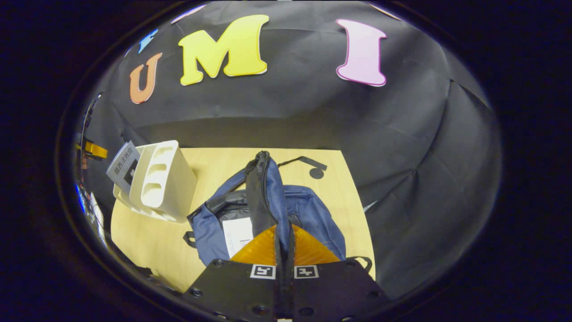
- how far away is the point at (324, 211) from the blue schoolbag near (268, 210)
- roughly 29.0 cm
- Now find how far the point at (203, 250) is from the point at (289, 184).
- roughly 37.6 cm
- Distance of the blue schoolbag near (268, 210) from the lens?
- roughly 14.0 cm
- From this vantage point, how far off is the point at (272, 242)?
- roughly 10.5 cm
